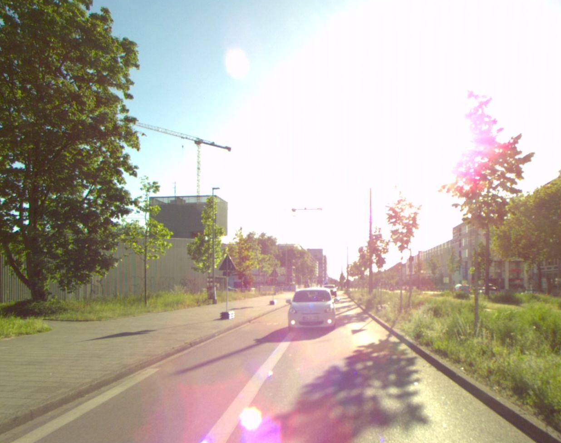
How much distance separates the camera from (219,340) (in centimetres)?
1298

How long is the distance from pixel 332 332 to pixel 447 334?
15.7ft

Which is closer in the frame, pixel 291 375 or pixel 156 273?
pixel 291 375

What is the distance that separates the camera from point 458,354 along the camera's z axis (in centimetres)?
780

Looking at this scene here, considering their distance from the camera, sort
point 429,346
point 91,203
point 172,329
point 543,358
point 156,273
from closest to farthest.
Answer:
point 543,358 → point 429,346 → point 172,329 → point 91,203 → point 156,273

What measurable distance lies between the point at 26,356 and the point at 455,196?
10.3 meters

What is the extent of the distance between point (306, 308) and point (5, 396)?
30.2 ft

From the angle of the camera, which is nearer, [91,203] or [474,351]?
[474,351]

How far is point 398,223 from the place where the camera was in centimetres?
1934

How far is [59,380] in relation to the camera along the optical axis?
7169 millimetres

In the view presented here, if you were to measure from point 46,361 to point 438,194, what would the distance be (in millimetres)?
9337

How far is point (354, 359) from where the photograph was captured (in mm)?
8620

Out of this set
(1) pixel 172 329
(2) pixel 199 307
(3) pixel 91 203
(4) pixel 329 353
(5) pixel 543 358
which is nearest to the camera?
(5) pixel 543 358

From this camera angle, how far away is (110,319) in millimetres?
18032

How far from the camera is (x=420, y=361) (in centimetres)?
799

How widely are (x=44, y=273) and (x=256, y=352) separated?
17274 mm

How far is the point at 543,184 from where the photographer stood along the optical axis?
57992mm

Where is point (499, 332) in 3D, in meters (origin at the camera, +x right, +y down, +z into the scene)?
(4.82, 2.41, 8.35)

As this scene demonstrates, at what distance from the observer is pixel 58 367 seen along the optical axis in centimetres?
823

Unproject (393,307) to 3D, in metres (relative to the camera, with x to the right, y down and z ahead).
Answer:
(6.05, 4.52, 20.97)

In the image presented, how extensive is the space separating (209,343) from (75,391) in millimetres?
6159

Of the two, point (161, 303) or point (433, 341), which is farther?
point (161, 303)

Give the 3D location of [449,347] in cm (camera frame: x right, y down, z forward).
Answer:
(369, 273, 836)
